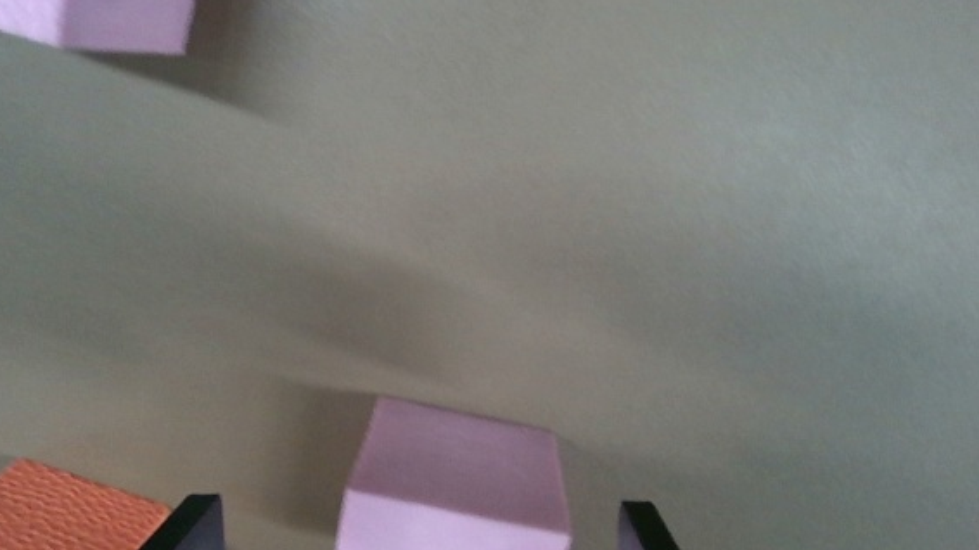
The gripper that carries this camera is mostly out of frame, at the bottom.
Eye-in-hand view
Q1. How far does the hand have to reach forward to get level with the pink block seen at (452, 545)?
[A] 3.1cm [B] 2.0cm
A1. B

